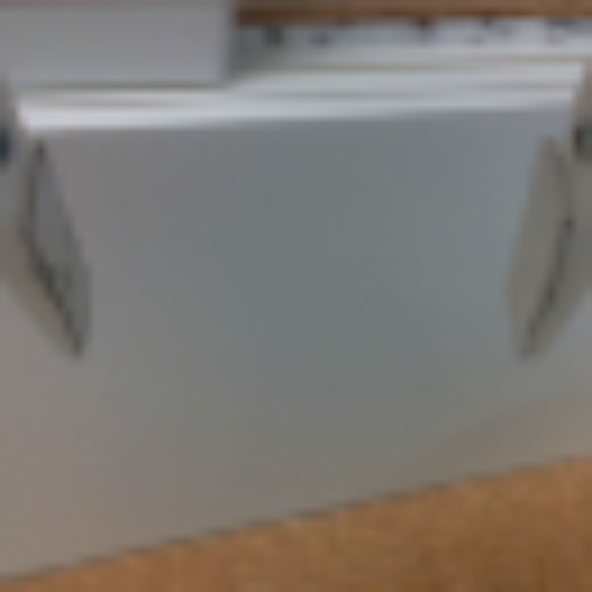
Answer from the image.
Range to the surface at (95, 368)?
1. 15 inches 2. 7 inches
1. 15 inches

Range to the surface at (204, 113)?
1. 8 inches 2. 13 inches 3. 6 inches
2. 13 inches

Range to the surface at (95, 551)?
1. 18 inches 2. 40 inches
1. 18 inches

Range to the surface at (523, 68)?
1. 7 inches 2. 15 inches
2. 15 inches

Range to the surface at (551, 132)?
1. 7 inches 2. 15 inches
2. 15 inches

Range to the surface at (177, 286)?
1. 14 inches 2. 7 inches
1. 14 inches

